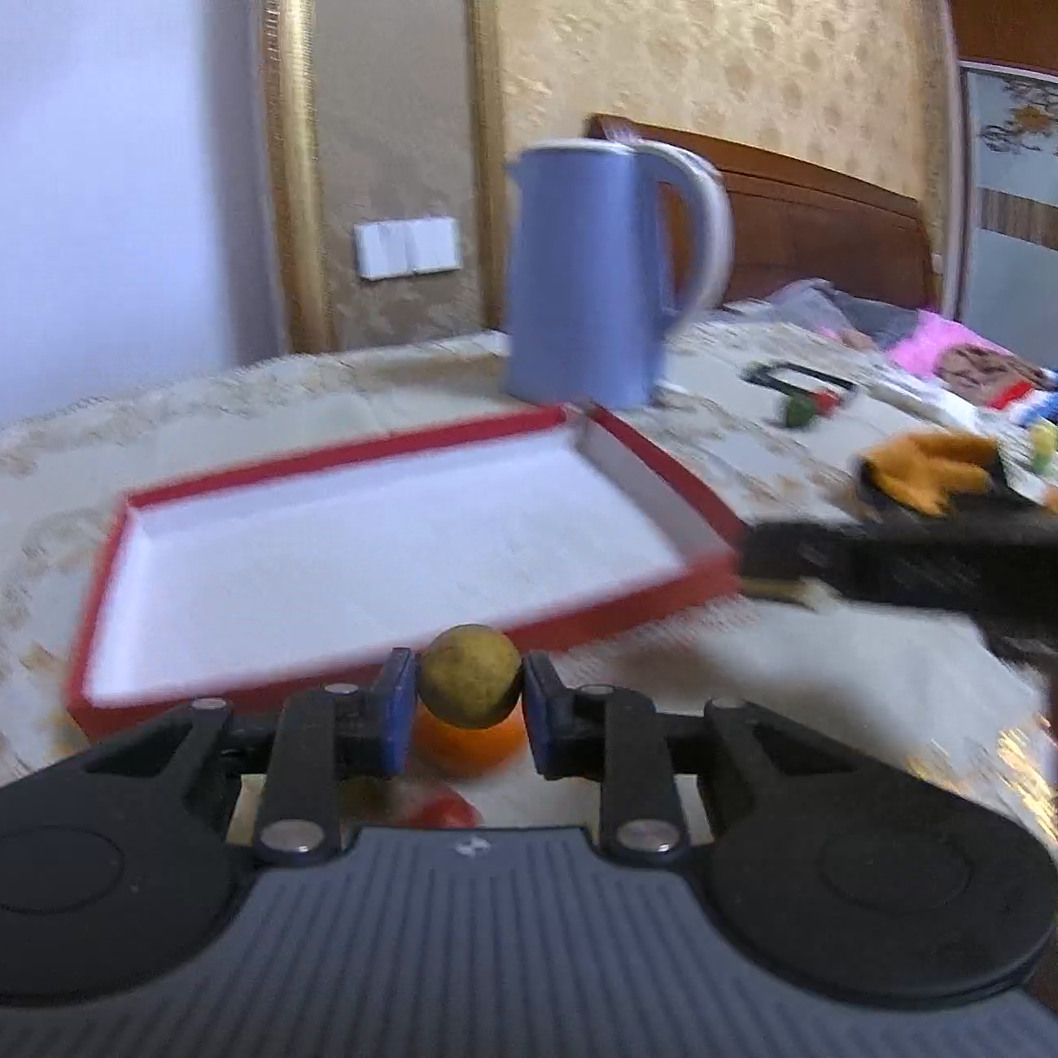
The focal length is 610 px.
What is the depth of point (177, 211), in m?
0.792
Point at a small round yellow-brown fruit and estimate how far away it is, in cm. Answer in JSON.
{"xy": [472, 674], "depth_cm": 13.2}
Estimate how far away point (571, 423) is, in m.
0.418
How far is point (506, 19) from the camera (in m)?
0.843
